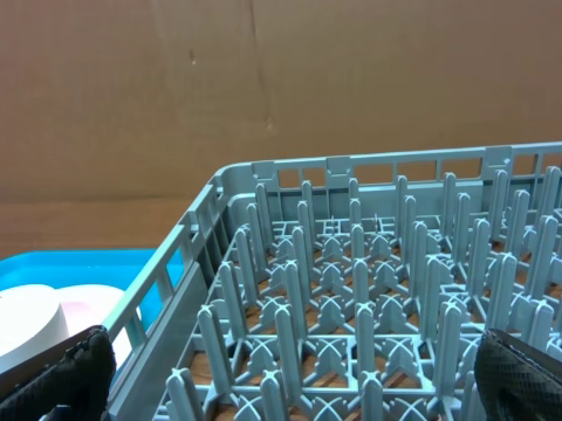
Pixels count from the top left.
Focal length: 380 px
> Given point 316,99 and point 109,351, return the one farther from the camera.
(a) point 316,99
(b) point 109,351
(a)
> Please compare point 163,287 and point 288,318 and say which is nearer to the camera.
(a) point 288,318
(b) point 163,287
(a)
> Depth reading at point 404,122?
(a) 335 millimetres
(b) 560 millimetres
(b)
